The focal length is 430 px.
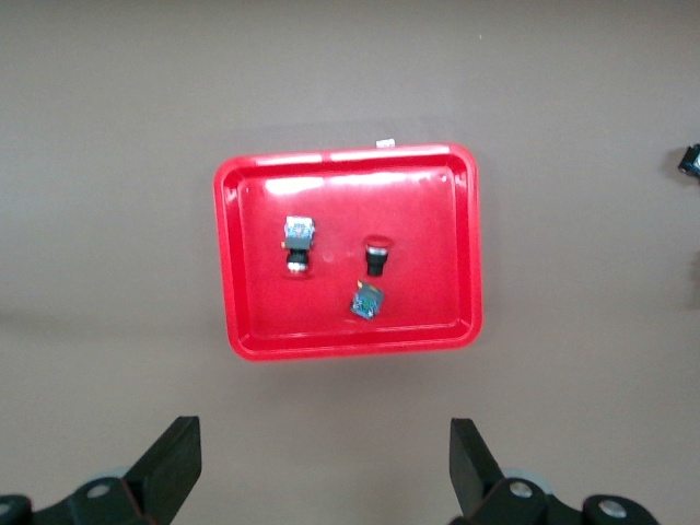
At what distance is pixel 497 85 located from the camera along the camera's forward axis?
1.792ft

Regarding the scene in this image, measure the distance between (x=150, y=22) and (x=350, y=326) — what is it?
0.471 m

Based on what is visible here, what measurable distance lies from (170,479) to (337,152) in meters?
0.458

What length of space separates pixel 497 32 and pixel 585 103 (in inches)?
5.82

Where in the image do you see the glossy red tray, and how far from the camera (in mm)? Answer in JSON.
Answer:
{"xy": [246, 263], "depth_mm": 570}

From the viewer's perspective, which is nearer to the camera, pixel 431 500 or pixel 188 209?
pixel 188 209

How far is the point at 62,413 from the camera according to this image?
595 millimetres

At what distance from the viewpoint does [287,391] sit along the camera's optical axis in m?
0.592

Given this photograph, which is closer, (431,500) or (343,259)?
(343,259)

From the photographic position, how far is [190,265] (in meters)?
0.572

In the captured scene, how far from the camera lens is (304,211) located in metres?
0.563

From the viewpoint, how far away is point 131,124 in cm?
55.0

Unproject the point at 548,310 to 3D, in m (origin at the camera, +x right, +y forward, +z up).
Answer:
(0.268, 0.580, -0.059)

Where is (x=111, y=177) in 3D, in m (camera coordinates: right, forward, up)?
(-0.321, 0.558, 0.119)

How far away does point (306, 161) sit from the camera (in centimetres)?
53.2

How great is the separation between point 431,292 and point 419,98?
25.5 cm

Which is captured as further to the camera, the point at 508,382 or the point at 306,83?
the point at 508,382

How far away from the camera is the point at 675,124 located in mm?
552
